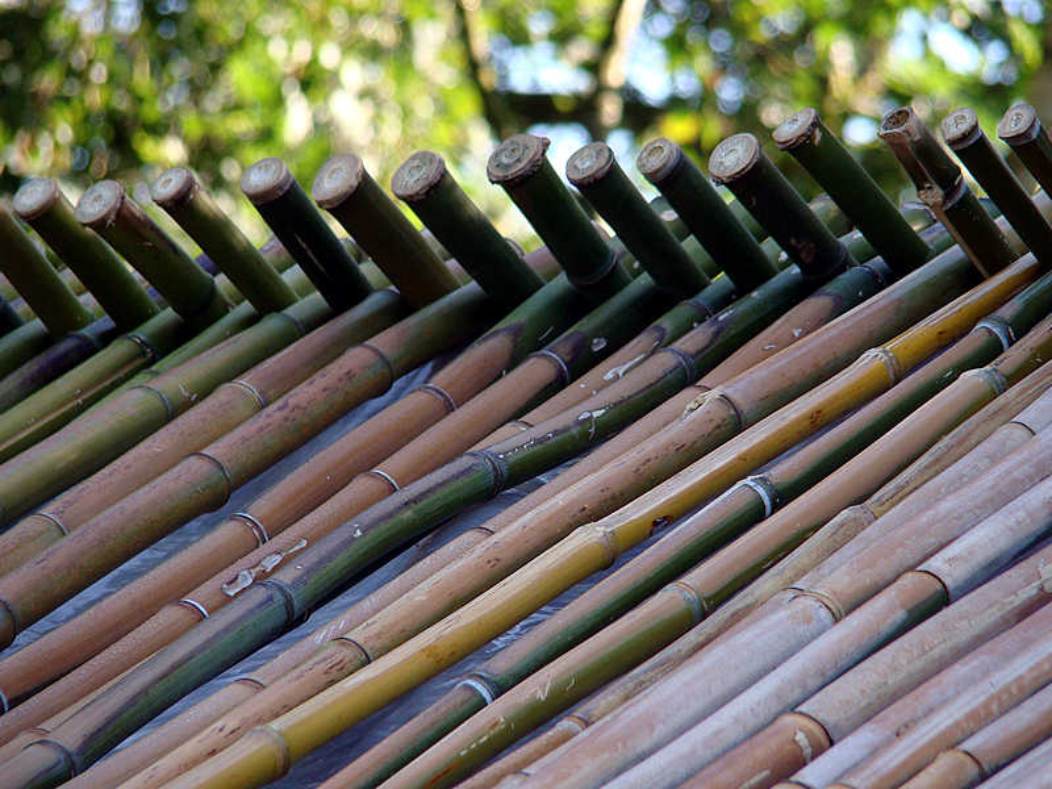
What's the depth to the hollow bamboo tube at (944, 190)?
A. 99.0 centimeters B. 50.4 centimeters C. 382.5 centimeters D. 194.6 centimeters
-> D
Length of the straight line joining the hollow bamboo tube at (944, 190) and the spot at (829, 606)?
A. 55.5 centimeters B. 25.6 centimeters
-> A
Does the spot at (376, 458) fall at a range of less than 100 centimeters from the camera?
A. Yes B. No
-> B
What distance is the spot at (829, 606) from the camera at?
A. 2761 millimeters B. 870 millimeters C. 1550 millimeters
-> C
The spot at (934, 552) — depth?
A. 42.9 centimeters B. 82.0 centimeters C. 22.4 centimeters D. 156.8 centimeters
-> D
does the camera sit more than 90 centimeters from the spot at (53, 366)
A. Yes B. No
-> A
